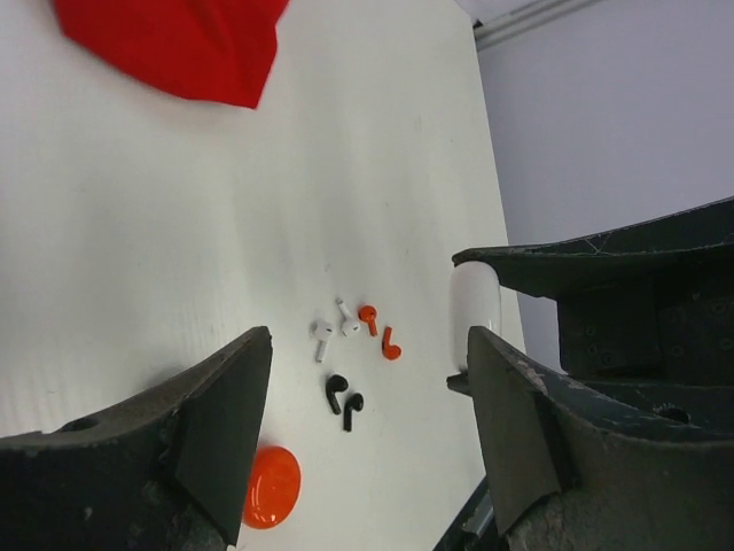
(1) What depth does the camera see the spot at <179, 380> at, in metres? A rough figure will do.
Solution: ~0.10 m
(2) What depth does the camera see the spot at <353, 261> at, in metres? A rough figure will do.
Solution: ~0.41 m
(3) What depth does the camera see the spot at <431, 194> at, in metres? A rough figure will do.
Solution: ~0.56 m
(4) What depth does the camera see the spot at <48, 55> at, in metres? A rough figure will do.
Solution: ~0.22 m
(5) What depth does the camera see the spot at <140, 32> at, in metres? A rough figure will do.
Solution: ~0.24 m
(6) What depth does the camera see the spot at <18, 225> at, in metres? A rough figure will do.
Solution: ~0.20 m
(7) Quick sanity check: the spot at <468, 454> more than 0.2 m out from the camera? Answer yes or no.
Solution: yes
